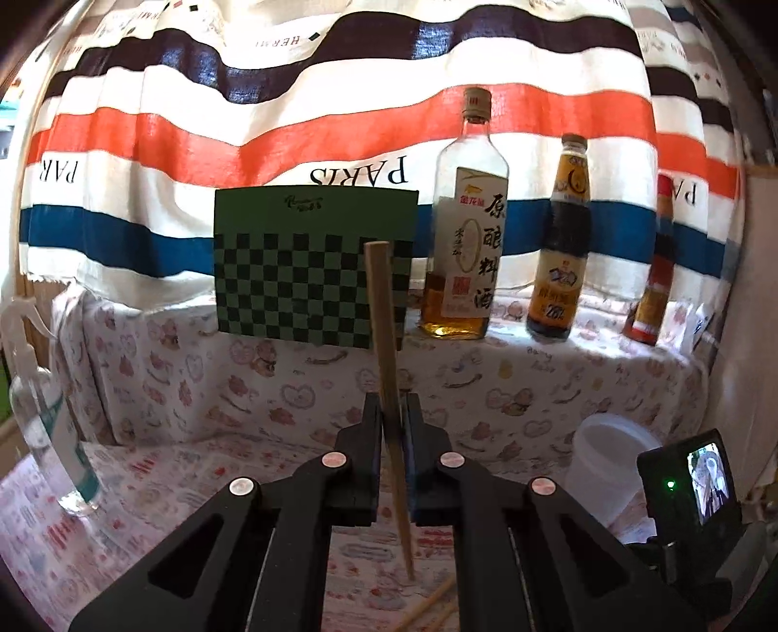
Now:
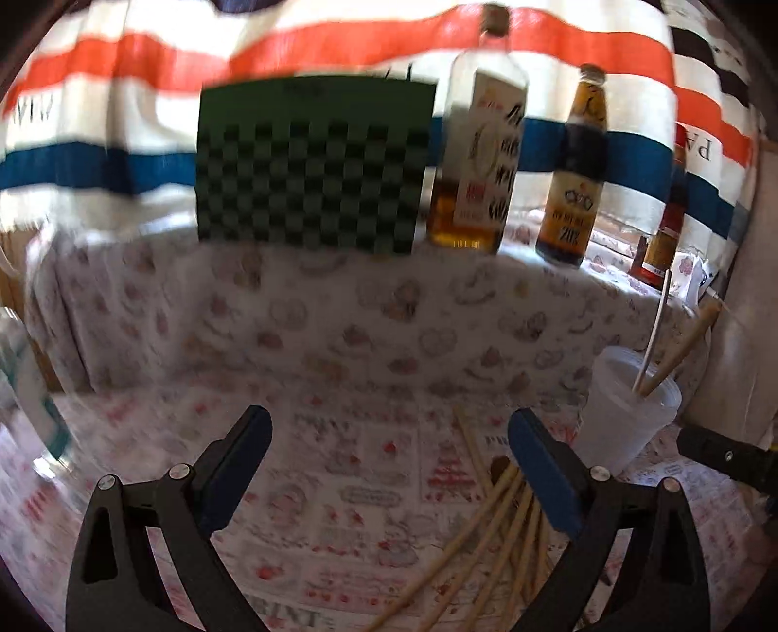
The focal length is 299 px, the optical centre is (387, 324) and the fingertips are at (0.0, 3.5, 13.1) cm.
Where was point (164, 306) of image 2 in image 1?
[187, 378]
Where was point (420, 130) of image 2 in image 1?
[405, 239]
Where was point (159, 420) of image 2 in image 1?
[181, 477]
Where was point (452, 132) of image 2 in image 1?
[439, 227]
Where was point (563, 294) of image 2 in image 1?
[548, 370]
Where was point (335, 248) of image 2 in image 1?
[336, 346]
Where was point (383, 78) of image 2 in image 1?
[373, 184]
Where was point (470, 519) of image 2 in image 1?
[454, 573]
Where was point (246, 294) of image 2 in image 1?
[261, 378]
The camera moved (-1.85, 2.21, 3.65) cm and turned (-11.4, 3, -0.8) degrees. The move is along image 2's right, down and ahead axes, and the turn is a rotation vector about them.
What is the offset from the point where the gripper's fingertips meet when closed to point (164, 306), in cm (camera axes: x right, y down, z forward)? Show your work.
Same point in image 1: (187, 378)
Lens distortion: too large to triangulate
Depth ~ 24.4 cm
Right of the camera ~ -22.8 cm
Down from the camera ~ -1.9 cm
Offset = (right, down, depth) - fingertips = (-22.8, -1.9, 24.4) - (0.0, 3.5, 13.1) = (-22.8, -5.4, 11.3) cm
Between the fingers? no
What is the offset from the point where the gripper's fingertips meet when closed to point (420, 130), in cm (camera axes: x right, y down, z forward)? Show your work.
Same point in image 1: (405, 239)
Lens distortion: too large to triangulate
Depth ~ 16.6 cm
Right of the camera ~ 2.2 cm
Down from the camera ~ -12.8 cm
Offset = (right, down, depth) - fingertips = (2.2, -12.8, 16.6) - (0.0, 3.5, 13.1) = (2.2, -16.3, 3.5) cm
Between the fingers? no
